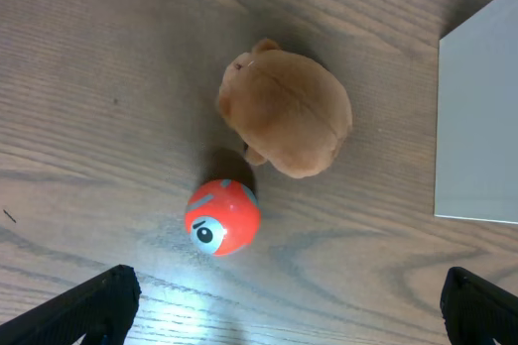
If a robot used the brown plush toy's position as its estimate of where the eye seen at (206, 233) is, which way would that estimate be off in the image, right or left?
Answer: right
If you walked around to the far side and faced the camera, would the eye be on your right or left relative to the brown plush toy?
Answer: right
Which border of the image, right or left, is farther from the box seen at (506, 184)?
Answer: left
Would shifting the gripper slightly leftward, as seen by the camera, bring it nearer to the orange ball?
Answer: yes
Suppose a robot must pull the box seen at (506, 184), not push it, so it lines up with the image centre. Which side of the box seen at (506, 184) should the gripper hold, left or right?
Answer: left
